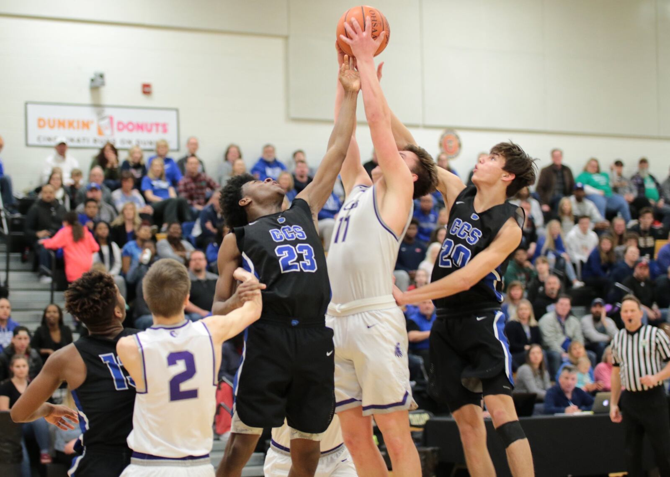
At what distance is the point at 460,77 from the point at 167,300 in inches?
659

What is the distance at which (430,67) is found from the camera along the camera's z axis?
767 inches

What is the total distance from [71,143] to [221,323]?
13337mm

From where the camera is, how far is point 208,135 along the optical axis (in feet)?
57.6

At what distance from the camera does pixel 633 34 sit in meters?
21.5

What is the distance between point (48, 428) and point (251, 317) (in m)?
5.63

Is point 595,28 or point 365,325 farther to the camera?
point 595,28

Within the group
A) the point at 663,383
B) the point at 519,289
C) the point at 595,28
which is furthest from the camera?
the point at 595,28

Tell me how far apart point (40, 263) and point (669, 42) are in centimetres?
1762

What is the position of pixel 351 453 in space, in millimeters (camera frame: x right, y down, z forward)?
(106, 1413, 5172)

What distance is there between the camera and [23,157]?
16047 millimetres

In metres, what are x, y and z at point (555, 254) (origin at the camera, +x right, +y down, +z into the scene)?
(4.49, 0.32, 16.02)

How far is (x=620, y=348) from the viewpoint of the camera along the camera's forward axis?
8789mm

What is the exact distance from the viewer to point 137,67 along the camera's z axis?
1711cm

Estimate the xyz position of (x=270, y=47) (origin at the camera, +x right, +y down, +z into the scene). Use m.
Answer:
(-1.49, -4.42, 18.20)

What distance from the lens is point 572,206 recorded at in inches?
709

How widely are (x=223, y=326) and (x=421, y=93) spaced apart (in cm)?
1590

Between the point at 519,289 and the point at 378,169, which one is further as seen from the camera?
the point at 519,289

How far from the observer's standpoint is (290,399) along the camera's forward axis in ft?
15.6

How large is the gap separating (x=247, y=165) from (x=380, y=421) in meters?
13.2

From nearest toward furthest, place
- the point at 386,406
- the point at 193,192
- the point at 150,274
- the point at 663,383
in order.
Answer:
the point at 150,274, the point at 386,406, the point at 663,383, the point at 193,192

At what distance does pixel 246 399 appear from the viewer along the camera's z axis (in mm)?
4641

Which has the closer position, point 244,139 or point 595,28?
point 244,139
